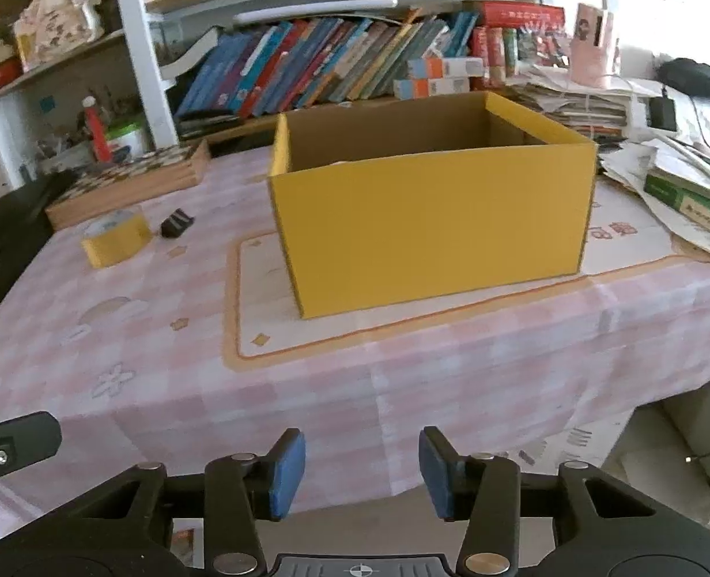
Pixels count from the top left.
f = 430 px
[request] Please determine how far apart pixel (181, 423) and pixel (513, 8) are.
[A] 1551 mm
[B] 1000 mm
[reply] B
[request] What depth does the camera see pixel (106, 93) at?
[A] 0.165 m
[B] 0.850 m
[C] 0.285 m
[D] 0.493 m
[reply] B
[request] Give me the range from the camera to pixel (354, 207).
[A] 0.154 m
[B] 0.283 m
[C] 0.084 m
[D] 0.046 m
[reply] B
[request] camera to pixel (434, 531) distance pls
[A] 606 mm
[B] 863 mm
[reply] B
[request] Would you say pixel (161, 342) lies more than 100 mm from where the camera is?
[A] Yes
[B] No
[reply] A
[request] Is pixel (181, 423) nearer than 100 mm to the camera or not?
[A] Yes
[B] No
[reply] B
